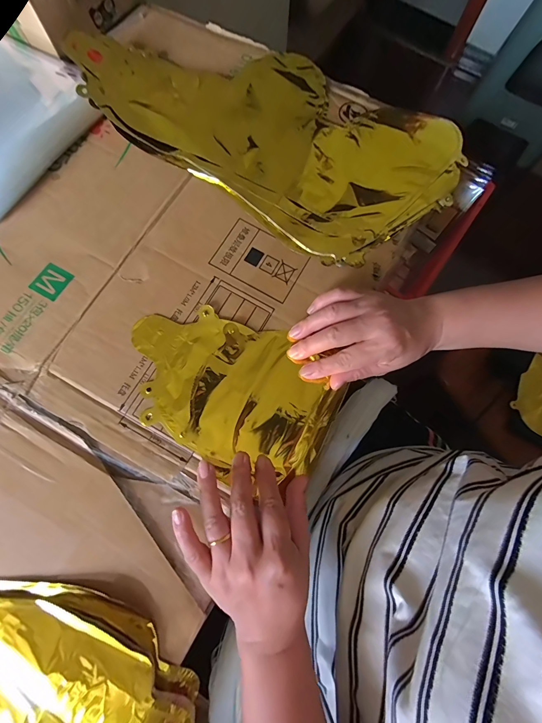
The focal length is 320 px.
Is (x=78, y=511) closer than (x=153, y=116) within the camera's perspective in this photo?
Yes

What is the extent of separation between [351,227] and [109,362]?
0.291 m

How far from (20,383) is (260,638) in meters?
0.302

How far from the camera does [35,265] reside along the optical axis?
33.7 cm

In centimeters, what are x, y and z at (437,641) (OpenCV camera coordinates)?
(10.3, 17.3, 20.0)

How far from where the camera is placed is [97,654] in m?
0.244

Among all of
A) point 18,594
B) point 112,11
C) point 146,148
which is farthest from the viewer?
point 112,11

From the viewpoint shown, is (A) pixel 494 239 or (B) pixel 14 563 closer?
(B) pixel 14 563

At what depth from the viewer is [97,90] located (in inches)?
14.32

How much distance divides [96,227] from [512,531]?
45.0 centimetres

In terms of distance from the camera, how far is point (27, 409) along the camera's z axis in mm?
299

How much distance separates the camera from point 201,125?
1.235 feet

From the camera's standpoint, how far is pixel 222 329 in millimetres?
319

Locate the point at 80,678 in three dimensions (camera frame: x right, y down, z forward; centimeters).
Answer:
(-14.3, 23.7, 24.2)

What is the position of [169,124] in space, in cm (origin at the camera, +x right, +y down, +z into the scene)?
(-11.8, -27.6, 37.5)

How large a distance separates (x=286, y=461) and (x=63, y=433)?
20.6 cm

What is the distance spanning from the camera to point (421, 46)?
1.733 metres

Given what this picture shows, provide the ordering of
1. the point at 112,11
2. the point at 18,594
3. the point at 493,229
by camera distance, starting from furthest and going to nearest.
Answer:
the point at 493,229 > the point at 112,11 > the point at 18,594

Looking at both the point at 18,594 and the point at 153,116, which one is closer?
the point at 18,594

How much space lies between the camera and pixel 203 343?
318 millimetres

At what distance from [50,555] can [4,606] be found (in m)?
0.046

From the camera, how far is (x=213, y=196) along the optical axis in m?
0.361

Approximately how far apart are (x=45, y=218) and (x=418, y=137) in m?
0.453
